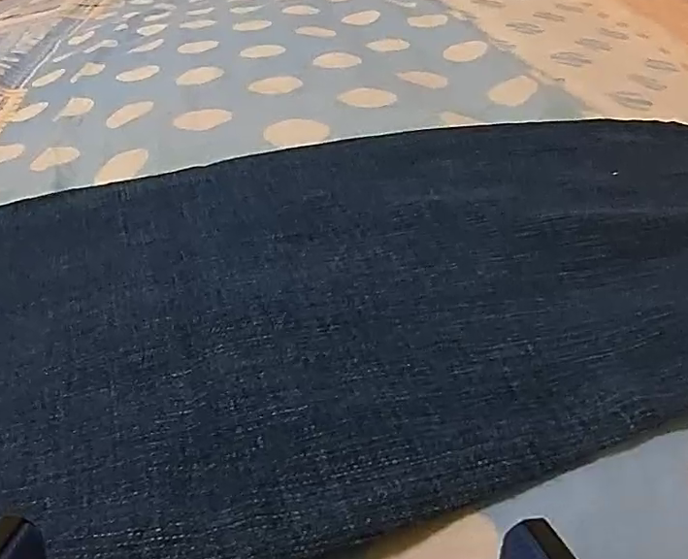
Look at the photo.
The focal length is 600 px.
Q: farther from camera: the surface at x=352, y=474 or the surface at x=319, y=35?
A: the surface at x=319, y=35
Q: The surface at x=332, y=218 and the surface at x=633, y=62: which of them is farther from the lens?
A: the surface at x=633, y=62
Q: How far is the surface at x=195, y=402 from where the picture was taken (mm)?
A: 152 millimetres
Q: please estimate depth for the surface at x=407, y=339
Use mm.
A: 171 millimetres
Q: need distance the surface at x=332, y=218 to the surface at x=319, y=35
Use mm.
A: 262 millimetres
